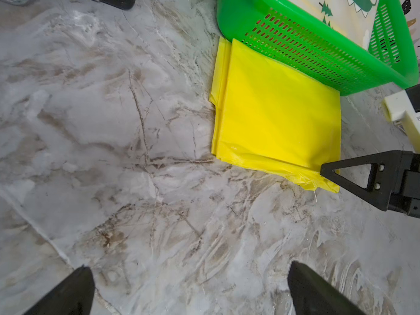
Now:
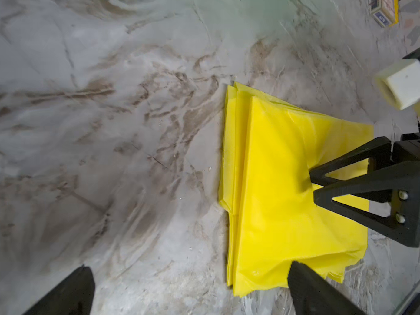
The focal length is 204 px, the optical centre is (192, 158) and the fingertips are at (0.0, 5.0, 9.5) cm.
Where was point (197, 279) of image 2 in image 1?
[250, 306]
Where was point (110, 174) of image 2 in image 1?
[205, 212]
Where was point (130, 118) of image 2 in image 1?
[220, 179]
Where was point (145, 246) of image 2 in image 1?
[219, 267]
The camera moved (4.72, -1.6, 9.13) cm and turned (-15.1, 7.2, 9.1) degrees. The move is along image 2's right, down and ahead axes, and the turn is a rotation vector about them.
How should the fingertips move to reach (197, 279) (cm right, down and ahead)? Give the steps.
Same point in image 1: (250, 306)
Lens distortion: small
With the camera's turn undone = (250, 306) rotated by (15.1, -7.2, -9.1) degrees = (233, 226)
Disparity in y = 226 − 279 = -53 px
Pixels from centre = 226 − 158 = 68 px
Depth = (focal length × move down − pixels from centre × move ahead) ÷ disparity = (204 × (-1.6) − 68 × 9.13) ÷ (-53) = (-326.4 − 620.84) ÷ (-53) = -947.24 ÷ (-53) = 17.9 cm
Right of the camera ≈ 0.4 cm
Down from the camera ≈ 9.9 cm
Offset = (right, down, depth) − fingertips = (0.4, 9.9, 17.9) − (0.0, 5.0, 9.5) = (0.4, 4.9, 8.4) cm
Between the fingers? no
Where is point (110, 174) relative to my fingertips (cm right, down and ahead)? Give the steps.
Same point in image 1: (205, 212)
Lens distortion: small
With the camera's turn undone = (205, 212) rotated by (15.1, -7.2, -9.1) degrees = (183, 157)
Disparity in x = 183 − 110 = 73 px
Pixels from centre = 183 − 192 = -9 px
Depth = (focal length × move right − pixels from centre × move ahead) ÷ disparity = (204 × 4.72 − (-9) × 9.13) ÷ 73 = (962.88 − (-82.17)) ÷ 73 = 1045.05 ÷ 73 = 14.3 cm
Right of the camera = (x − centre x) × depth ÷ focal length = (110 − 192) × 14.3 ÷ 204 = -5.7 cm
Down from the camera = (y − centre y) × depth ÷ focal length = (174 − 158) × 14.3 ÷ 204 = 1.1 cm
Offset = (right, down, depth) − fingertips = (-5.7, 1.1, 14.3) − (0.0, 5.0, 9.5) = (-5.7, -3.9, 4.8) cm
Between the fingers? no
